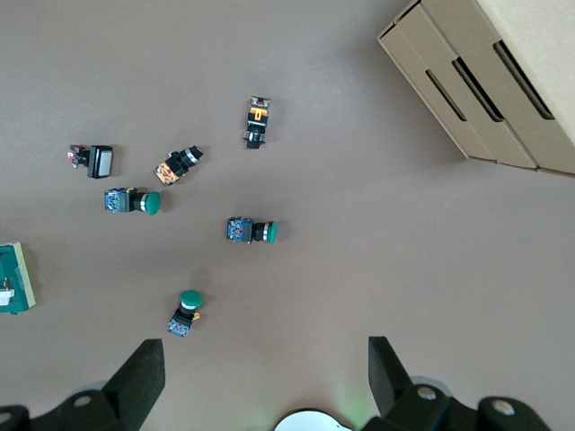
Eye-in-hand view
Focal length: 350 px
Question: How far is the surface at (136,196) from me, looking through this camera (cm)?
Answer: It's roughly 55.7 centimetres from the lens.

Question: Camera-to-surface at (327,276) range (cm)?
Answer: Depth: 61.6 centimetres.

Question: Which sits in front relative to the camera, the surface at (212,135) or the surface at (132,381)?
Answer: The surface at (132,381) is the nearer one.

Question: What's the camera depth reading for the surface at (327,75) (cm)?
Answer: Roughly 53.1 centimetres from the viewpoint.

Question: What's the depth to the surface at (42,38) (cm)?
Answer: 51.4 centimetres or so.

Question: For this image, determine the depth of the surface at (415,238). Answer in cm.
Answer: Depth: 59.9 centimetres.

